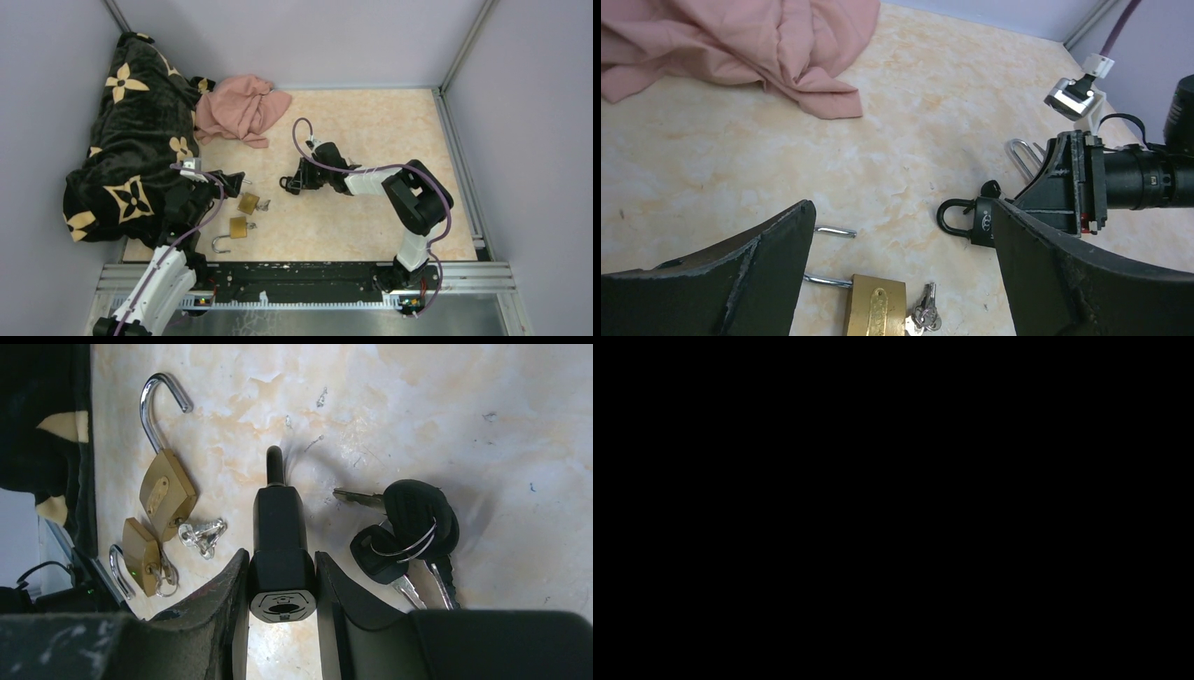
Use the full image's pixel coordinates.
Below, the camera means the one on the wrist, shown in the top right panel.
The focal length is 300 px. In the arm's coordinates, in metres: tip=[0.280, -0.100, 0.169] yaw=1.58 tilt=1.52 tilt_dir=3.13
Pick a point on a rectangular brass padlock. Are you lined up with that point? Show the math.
Rectangular brass padlock: at (877, 308)
Spot straight below the gripper: (839, 289)
Gap right in the picture ≈ 0.032 m
Gap up in the picture ≈ -0.015 m
Picture right, in the arm's axes = (cos(yaw), sin(yaw)) = (cos(1.58), sin(1.58)) = (-0.009, 1.000)
Picture up, in the arm's axes = (-sin(yaw), cos(yaw)) = (-1.000, -0.009)
Move = gap right * picture right + gap up * picture up = 0.032 * (-0.009, 1.000) + (-0.015) * (-1.000, -0.009) = (0.015, 0.032) m
Target = tip + move = (0.280, -0.100) + (0.015, 0.032) = (0.295, -0.068) m
Distance to move = sqrt(0.015^2 + 0.032^2) = 0.035 m
Lined up (within 0.02 m)? 0.035 >= 0.02, so no
